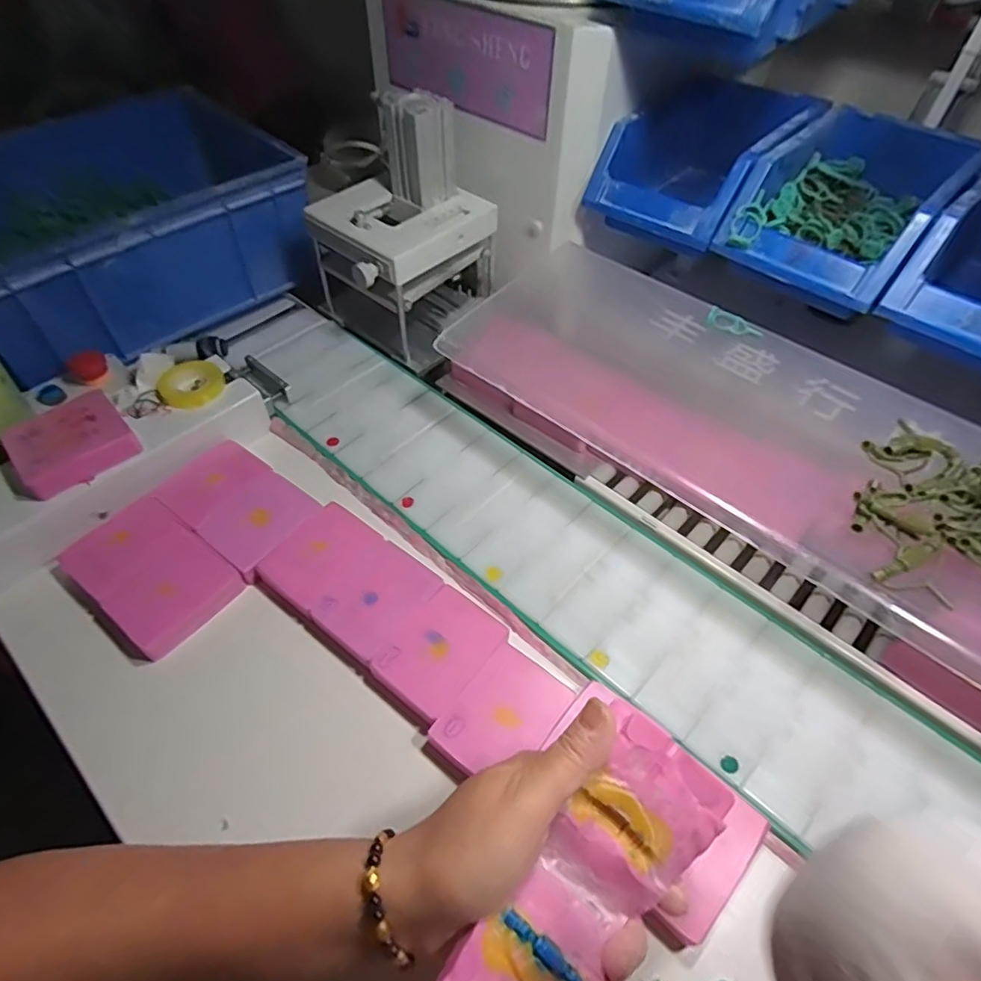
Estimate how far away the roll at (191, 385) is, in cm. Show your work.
Edge pixels: (156, 385), (225, 385)
Physical size ≈ 5.9 cm
Apparent size = 225 - 156 = 69 px
Focal length ≈ 590 px
Depth = focal length * physical size / apparent size = 590 * 5.9 / 69 = 50.4 cm
